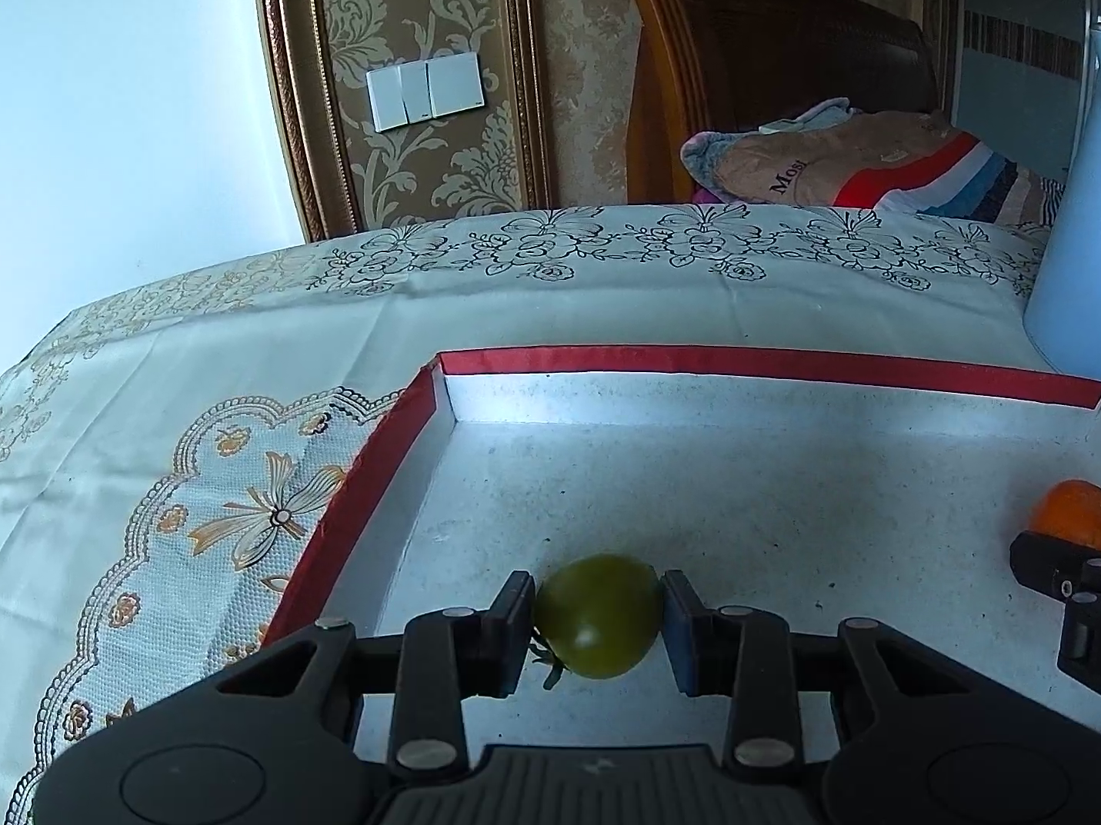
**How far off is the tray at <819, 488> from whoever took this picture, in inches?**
It's 8.0 inches away.

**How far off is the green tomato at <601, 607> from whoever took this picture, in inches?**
It's 5.2 inches away.

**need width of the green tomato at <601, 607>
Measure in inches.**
Around 1.3 inches, I'd say.

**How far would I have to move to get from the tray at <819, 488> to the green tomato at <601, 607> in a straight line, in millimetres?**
approx 109 millimetres

